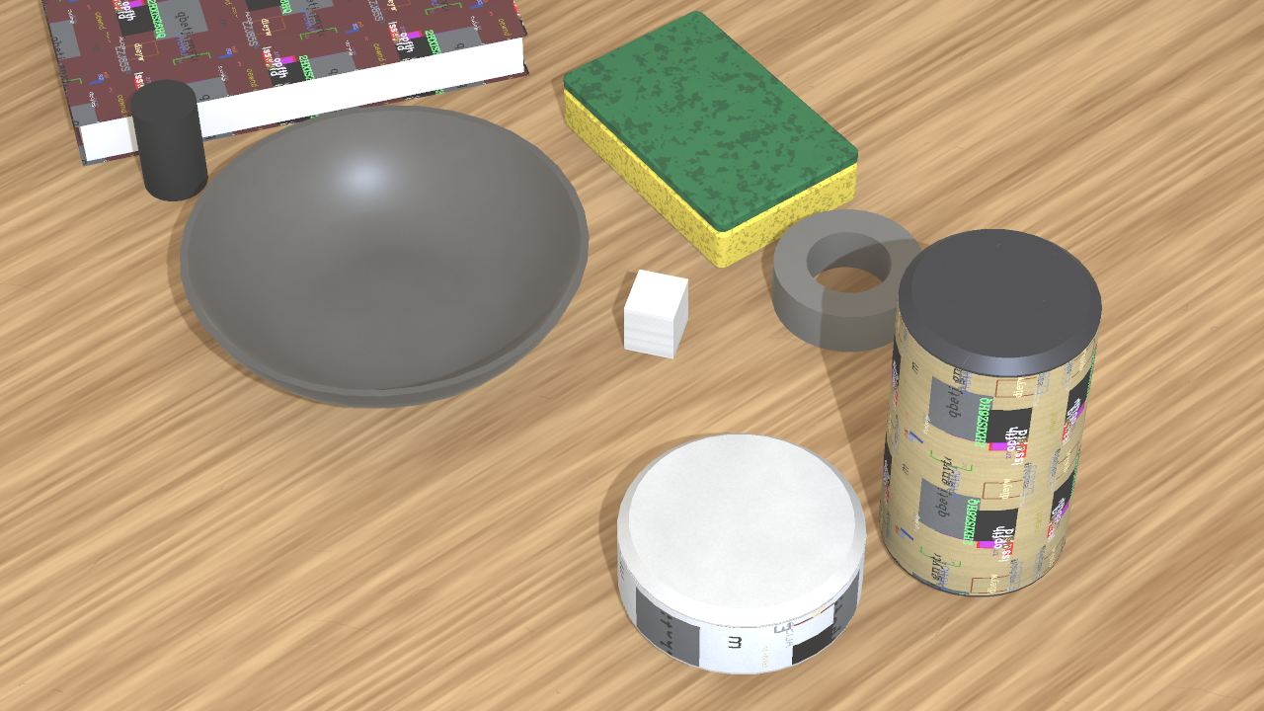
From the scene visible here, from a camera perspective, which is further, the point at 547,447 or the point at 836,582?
the point at 547,447

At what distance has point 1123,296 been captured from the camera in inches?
44.47

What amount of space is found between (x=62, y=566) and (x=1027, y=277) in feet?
1.154

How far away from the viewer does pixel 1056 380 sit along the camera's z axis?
0.952m

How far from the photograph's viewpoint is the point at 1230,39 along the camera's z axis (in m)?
1.228

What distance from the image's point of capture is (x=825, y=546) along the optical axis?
39.50 inches

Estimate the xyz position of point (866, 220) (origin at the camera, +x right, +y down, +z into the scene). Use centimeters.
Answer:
(8.9, -5.1, 113.1)

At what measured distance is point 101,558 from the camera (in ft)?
3.434

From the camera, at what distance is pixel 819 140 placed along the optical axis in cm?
115.1

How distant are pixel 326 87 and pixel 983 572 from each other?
1.146 feet

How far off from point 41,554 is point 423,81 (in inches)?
10.58

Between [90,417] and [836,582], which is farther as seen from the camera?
[90,417]

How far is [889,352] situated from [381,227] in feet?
0.664

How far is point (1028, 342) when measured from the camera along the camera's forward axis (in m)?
0.948

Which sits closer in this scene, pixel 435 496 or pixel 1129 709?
pixel 1129 709

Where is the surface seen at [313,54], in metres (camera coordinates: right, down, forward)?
(-0.128, -0.121, 1.192)

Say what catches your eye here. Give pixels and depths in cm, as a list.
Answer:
- bowl (384, 255): 114.1 cm
- sponge (709, 137): 115.2 cm

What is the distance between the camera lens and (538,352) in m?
1.112
